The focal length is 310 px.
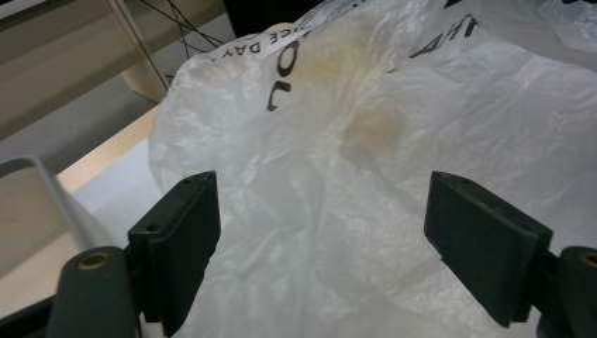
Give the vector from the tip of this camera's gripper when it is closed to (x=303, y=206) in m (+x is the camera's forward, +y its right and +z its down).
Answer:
(0.157, -0.005, 0.025)

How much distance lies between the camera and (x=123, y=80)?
2181 mm

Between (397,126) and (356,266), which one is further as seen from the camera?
(397,126)

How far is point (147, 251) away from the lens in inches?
2.55

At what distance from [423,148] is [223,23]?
5.993 feet

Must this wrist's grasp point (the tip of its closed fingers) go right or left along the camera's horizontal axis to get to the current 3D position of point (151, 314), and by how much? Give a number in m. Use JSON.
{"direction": "left", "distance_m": 0.043}

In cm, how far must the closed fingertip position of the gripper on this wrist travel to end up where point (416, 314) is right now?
13.8

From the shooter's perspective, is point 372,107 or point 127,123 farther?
point 127,123

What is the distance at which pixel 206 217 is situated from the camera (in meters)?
0.086

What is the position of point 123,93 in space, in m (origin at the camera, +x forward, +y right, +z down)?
(2.057, -1.187, -0.512)

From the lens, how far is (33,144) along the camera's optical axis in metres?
1.816

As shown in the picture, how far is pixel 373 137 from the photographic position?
0.307 m

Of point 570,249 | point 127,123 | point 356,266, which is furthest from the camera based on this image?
point 127,123

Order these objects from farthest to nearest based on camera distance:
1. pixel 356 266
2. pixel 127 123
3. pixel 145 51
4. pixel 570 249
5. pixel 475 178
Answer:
pixel 127 123 → pixel 145 51 → pixel 475 178 → pixel 356 266 → pixel 570 249

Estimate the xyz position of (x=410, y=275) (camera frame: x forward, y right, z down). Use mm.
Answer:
(214, 79, 75)

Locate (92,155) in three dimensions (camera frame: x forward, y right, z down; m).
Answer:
(0.408, -0.278, -0.018)

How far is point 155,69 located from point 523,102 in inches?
65.05

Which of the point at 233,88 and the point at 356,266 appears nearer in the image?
the point at 356,266

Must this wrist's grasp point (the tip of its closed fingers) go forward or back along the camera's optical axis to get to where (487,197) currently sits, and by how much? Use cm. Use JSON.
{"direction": "back", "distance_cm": 3.5}

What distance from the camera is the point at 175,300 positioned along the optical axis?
6.9 cm

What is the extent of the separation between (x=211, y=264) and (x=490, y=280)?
0.718ft

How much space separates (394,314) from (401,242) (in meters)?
0.053

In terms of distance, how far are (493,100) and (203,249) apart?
1.049ft

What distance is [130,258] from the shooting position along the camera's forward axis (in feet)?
0.217

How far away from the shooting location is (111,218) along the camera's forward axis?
311 millimetres

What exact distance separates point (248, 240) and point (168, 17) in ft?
5.182

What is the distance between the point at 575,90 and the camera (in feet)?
0.886
